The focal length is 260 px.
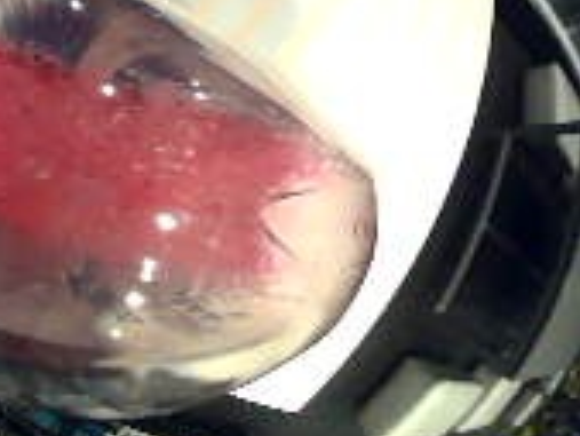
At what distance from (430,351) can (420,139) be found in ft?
4.64

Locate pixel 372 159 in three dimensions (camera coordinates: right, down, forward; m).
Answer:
(0.106, -0.070, 0.322)

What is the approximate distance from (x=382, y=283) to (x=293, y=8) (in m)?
0.38

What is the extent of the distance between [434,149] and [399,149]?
0.06 m

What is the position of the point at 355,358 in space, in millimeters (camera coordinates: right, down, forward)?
(323, 665, 1179)

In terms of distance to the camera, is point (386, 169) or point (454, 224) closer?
point (386, 169)

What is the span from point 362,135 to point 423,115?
0.352 feet

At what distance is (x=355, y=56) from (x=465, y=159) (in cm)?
115.4

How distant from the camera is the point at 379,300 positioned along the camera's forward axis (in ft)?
1.19

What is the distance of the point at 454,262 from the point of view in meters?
1.20

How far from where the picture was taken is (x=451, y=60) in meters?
0.33

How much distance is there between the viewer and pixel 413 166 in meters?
0.34

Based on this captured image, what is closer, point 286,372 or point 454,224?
point 286,372

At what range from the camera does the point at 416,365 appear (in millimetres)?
1140

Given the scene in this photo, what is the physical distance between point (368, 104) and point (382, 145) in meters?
0.06

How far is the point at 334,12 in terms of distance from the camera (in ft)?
0.91

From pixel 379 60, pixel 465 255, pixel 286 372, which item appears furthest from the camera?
pixel 465 255

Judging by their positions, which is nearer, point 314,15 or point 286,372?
point 314,15

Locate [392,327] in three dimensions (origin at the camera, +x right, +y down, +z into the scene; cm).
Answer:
(49.7, 52.8, 120.0)

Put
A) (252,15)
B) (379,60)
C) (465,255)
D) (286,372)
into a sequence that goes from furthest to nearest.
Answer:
(465,255) → (286,372) → (379,60) → (252,15)

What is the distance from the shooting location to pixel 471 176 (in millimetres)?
1180

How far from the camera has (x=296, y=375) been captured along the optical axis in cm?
35.7

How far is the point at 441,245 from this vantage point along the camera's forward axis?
3.889ft
